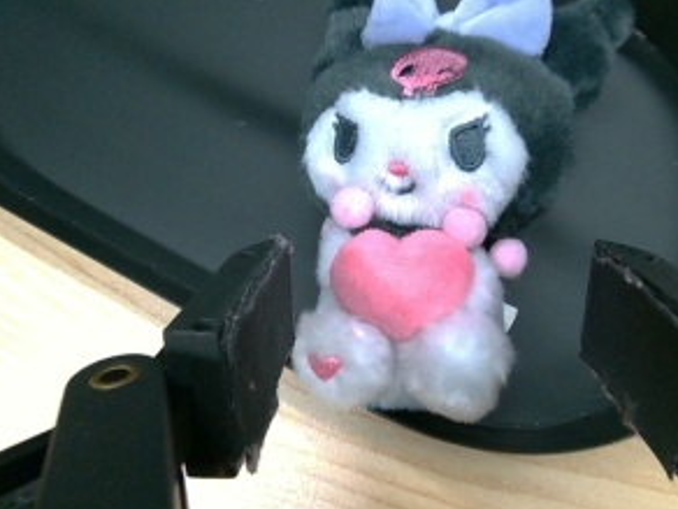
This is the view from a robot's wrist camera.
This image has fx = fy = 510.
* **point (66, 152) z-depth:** 18.5 cm.
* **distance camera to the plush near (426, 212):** 12.3 cm.
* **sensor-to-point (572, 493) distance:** 14.2 cm.
